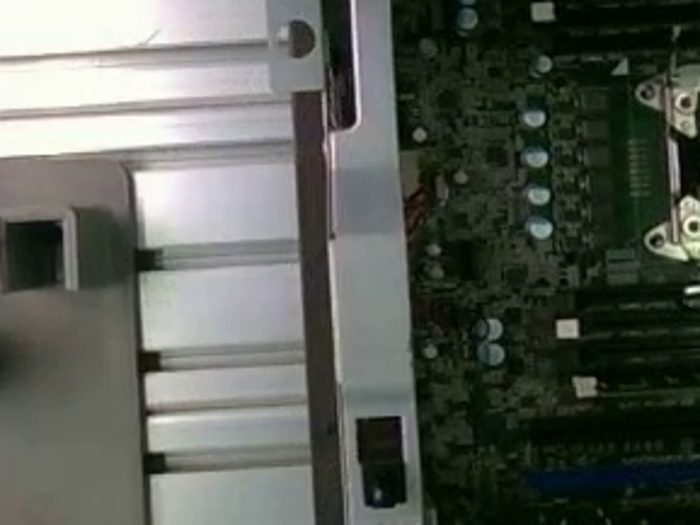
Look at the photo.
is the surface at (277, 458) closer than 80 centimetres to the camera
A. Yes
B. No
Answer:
A
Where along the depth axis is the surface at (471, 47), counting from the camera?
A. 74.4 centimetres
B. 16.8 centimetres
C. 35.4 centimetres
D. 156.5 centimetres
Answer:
C
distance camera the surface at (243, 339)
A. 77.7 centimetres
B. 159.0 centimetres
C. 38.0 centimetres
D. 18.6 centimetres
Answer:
C
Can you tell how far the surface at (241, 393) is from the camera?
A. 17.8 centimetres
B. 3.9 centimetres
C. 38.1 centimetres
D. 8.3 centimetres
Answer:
C
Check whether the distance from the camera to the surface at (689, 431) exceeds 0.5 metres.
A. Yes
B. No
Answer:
B
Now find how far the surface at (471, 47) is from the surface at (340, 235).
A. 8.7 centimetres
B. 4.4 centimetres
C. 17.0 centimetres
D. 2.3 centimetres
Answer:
C
